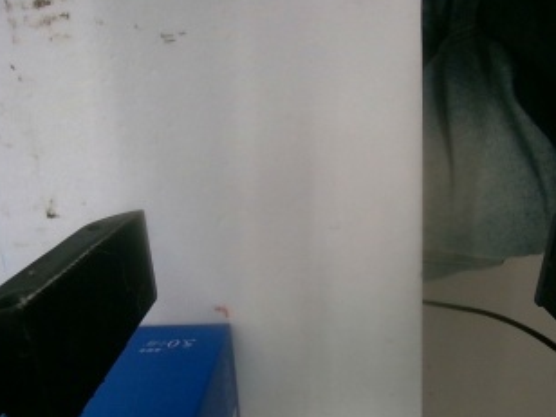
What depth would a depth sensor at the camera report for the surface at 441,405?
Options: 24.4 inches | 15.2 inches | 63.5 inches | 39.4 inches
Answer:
39.4 inches
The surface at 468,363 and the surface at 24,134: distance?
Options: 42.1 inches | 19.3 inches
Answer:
42.1 inches
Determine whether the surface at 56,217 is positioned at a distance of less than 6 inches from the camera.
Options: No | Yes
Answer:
No
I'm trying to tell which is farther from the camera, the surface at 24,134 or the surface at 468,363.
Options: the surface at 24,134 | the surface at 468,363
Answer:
the surface at 468,363
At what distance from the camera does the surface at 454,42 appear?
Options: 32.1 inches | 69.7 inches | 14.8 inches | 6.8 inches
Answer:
14.8 inches
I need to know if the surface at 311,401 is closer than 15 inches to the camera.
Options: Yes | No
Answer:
Yes
